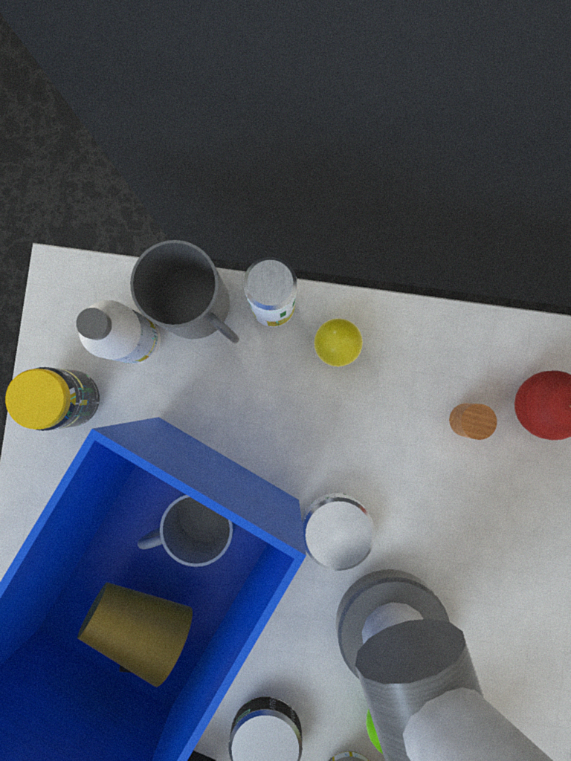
the can at (337, 531) range from camera = 59.7 cm
farther from camera (the mug at (181, 290) vs the jar at (52, 398)) = the mug
Distance (the ball at (338, 342), the jar at (52, 398)) = 31.2 cm
